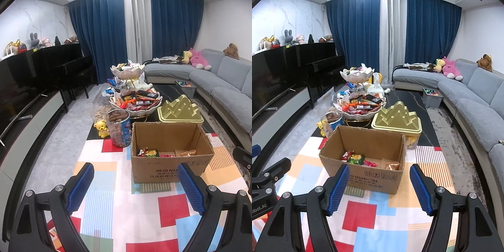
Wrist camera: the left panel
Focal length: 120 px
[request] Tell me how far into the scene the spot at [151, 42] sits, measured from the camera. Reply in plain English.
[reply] Measured from the camera, the spot at [151, 42] is 208 centimeters away.
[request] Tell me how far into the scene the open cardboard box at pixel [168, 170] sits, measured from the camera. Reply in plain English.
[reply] Measured from the camera, the open cardboard box at pixel [168, 170] is 30 centimeters away.
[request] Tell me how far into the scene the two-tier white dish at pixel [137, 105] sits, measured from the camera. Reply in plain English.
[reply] Measured from the camera, the two-tier white dish at pixel [137, 105] is 57 centimeters away.
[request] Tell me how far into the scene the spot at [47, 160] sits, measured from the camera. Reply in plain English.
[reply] Measured from the camera, the spot at [47, 160] is 100 centimeters away.
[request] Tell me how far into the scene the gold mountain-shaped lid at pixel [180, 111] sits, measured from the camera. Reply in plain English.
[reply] Measured from the camera, the gold mountain-shaped lid at pixel [180, 111] is 45 centimeters away.
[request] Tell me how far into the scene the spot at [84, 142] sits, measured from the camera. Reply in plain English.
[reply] Measured from the camera, the spot at [84, 142] is 115 centimeters away.
